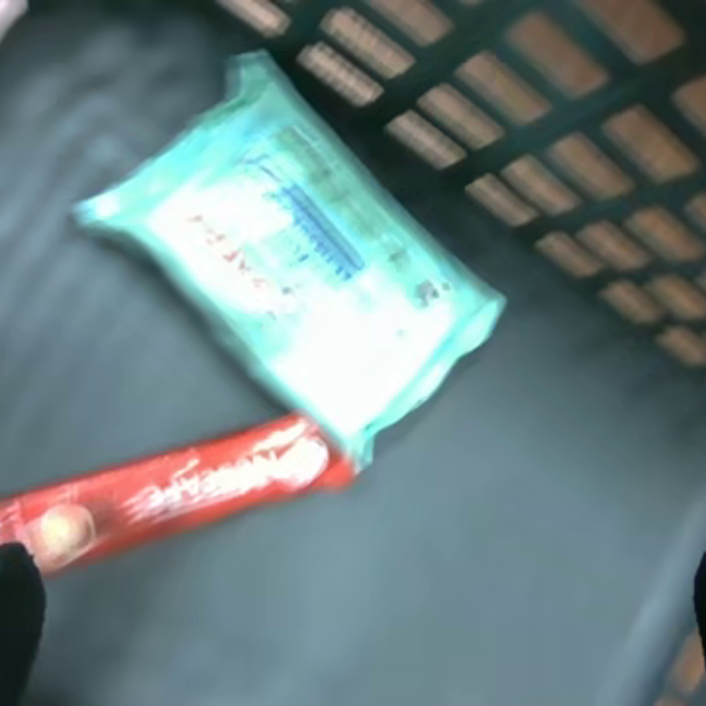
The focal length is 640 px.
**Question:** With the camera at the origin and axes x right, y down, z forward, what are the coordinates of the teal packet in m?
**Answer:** (-0.026, -0.025, 0.207)

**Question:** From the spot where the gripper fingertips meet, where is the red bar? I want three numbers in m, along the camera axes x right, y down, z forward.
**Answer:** (-0.085, 0.015, 0.119)

